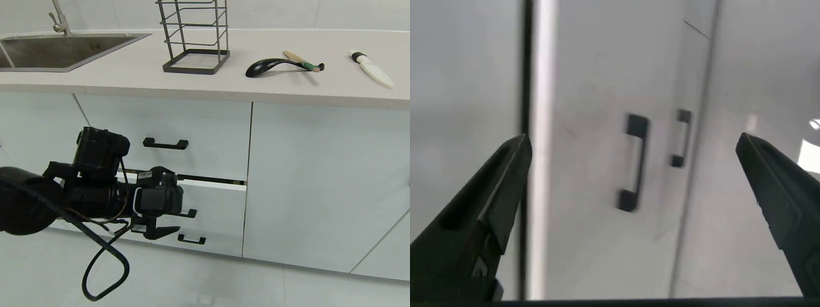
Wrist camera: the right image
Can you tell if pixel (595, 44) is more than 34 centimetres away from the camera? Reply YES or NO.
NO
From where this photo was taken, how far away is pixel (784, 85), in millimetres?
573 millimetres
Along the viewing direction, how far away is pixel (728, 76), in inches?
24.9 inches
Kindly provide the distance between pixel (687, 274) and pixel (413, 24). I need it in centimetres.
77.5 centimetres
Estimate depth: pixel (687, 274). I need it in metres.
0.747 metres
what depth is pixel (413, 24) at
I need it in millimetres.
162 millimetres
